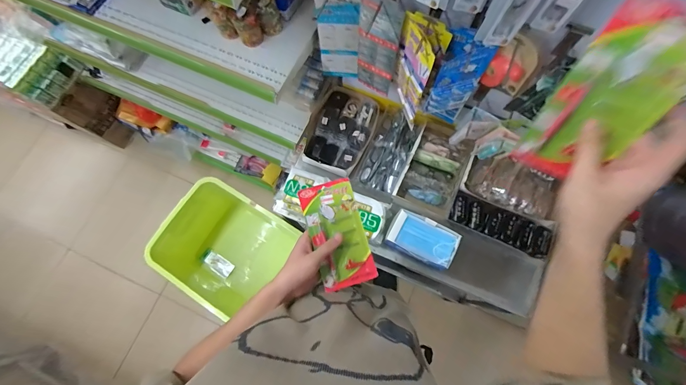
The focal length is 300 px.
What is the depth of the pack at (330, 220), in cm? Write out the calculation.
Opposite edges: (322, 184), (353, 285)
Real size ≈ 19.4 cm
Size in the image = sqrt((353 - 322)^2 + (285 - 184)^2) = 106 px
Depth = focal length * real size / size in the image = 300 * 19.4 / 106 = 54.9 cm
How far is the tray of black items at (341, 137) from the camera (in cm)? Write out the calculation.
Opposite edges: (358, 93), (321, 167)
Real size ≈ 27.4 cm
Size in the image = sqrt((358 - 321)^2 + (167 - 93)^2) = 83 px
Depth = focal length * real size / size in the image = 300 * 27.4 / 83 = 99.0 cm
